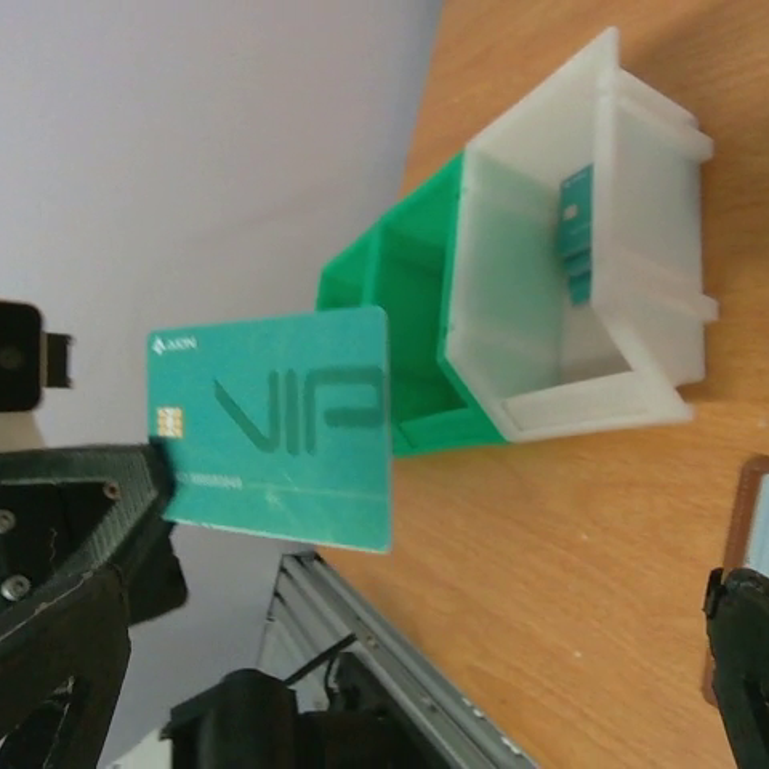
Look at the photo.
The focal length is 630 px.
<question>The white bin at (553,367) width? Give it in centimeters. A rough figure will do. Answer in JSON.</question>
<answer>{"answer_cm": 13}</answer>
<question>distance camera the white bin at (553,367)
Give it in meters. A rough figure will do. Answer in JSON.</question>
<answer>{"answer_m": 0.38}</answer>
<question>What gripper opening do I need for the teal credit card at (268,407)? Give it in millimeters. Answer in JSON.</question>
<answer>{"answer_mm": 52}</answer>
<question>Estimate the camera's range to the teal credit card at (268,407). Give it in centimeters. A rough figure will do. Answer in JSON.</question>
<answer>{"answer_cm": 15}</answer>
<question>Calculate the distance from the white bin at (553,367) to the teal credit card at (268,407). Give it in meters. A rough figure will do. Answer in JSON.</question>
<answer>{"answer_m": 0.26}</answer>
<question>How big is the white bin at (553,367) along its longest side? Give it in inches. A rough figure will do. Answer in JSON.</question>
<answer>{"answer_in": 7}</answer>
